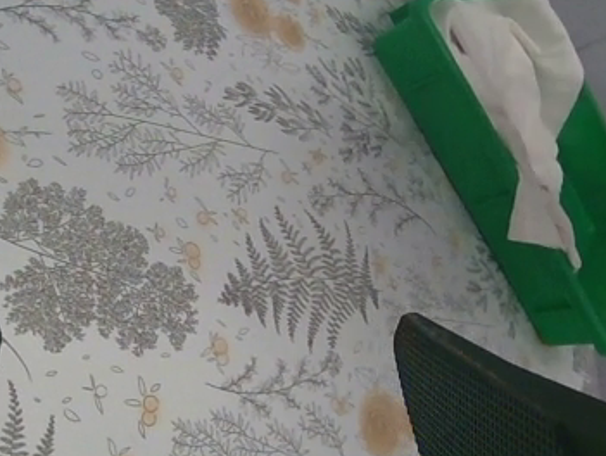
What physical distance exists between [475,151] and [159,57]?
0.302 meters

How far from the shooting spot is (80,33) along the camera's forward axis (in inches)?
15.12

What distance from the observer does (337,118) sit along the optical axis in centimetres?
54.5

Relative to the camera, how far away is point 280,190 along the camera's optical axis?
0.476 m

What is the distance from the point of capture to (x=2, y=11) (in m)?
0.350

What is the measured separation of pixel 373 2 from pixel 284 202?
25.2cm

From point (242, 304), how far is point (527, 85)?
0.459m

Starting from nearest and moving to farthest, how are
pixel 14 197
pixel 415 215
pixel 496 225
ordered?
pixel 14 197 < pixel 415 215 < pixel 496 225

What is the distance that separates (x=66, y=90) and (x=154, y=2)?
0.336 feet

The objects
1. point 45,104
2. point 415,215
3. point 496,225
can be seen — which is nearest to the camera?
point 45,104

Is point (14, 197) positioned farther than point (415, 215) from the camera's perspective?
No

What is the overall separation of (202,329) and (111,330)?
6.2cm

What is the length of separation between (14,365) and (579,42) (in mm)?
829

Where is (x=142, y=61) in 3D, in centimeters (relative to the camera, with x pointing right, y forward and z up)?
(-10.0, 41.4, 10.4)

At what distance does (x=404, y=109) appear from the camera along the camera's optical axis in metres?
0.620

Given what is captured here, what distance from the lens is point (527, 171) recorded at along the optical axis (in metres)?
0.602

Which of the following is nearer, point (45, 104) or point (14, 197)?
point (14, 197)

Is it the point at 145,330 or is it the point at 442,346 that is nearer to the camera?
the point at 442,346

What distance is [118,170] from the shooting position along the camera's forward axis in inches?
14.96

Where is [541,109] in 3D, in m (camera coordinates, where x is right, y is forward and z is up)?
(0.251, 0.771, 0.126)

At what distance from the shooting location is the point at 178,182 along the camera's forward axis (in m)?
0.411

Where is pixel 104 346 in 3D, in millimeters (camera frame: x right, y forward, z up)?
(-104, 345, -62)

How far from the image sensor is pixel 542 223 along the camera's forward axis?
602 millimetres
